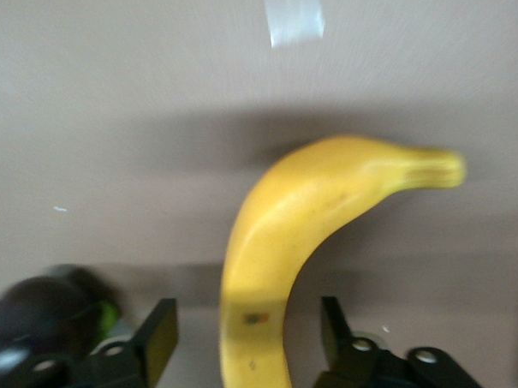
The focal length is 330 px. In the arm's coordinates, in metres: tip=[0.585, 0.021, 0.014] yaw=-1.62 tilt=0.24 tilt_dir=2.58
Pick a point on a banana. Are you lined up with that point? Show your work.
Banana: at (284, 234)
Going straight down, the gripper lands at: (249, 311)
Offset right in the picture ≈ 0.018 m
Offset up in the picture ≈ 0.048 m
Picture right, in the arm's axes = (cos(yaw), sin(yaw)) = (cos(-1.62), sin(-1.62)) = (-0.049, -0.999)
Picture up, in the arm's axes = (-sin(yaw), cos(yaw)) = (0.999, -0.049)
Move = offset right × picture right + offset up × picture up = 0.018 × (-0.049, -0.999) + 0.048 × (0.999, -0.049) = (0.047, -0.020) m
Target = tip + move = (0.585, 0.021) + (0.047, -0.020) = (0.632, 0.001) m
Distance to move = √(0.047² + (-0.020)²) = 0.051 m
Lined up (within 0.02 m)? 0.051 ≥ 0.02, so no
